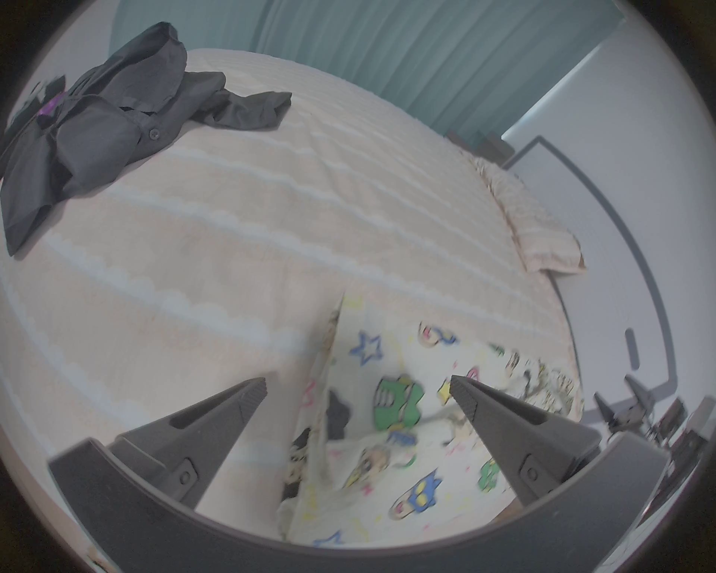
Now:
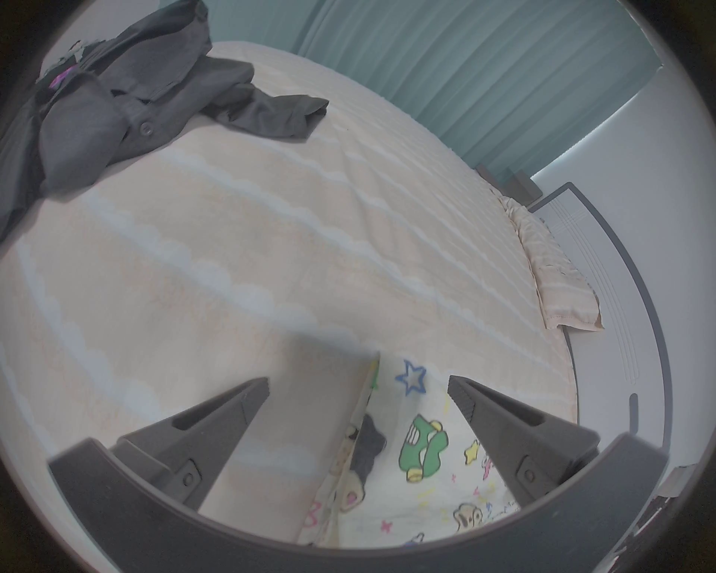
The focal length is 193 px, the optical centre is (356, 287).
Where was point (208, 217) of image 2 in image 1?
[216, 186]
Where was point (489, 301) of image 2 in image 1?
[453, 237]
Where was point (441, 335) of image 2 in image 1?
[403, 255]
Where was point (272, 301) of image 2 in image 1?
[268, 230]
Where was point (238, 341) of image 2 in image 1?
[247, 255]
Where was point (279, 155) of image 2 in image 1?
[258, 141]
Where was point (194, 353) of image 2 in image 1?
[217, 264]
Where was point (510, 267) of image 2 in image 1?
[479, 214]
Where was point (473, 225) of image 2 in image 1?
[436, 180]
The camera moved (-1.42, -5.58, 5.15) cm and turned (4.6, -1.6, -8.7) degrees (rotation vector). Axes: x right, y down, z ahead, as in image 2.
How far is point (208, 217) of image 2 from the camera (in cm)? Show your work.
In image 1: (216, 186)
Lens distortion: too large to triangulate
Estimated depth ≈ 10.8 cm
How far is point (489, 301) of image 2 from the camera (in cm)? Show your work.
In image 1: (453, 237)
Lens distortion: too large to triangulate
Estimated depth ≈ 25.4 cm
